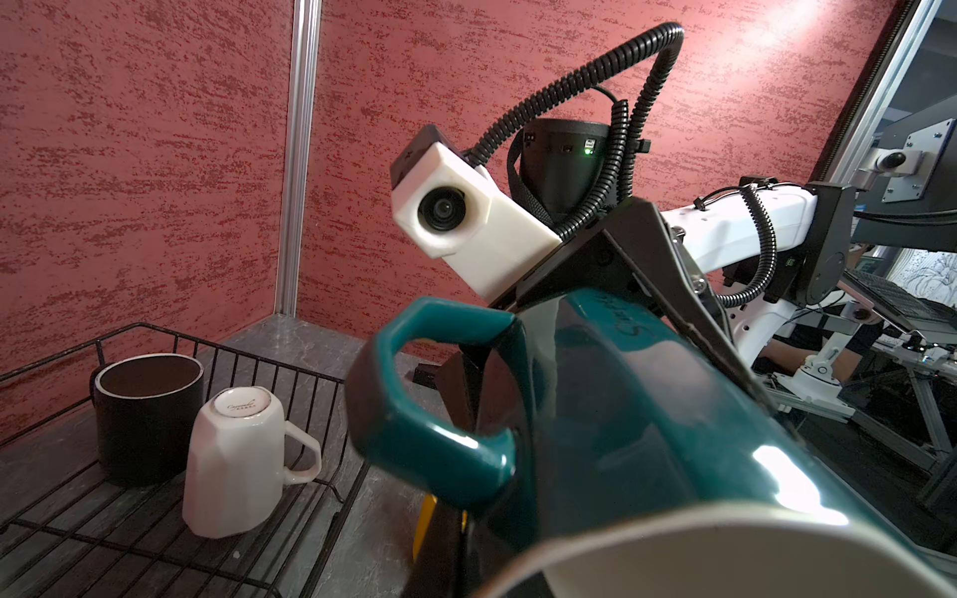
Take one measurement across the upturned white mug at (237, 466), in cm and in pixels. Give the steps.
True size ≈ 11.9 cm
Opposite edges: (196, 417), (273, 509)
Apparent size = √((273 − 196)² + (509 − 417)²) = 120 px
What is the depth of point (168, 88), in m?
0.447
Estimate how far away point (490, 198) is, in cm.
14.3
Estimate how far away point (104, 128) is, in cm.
39.0
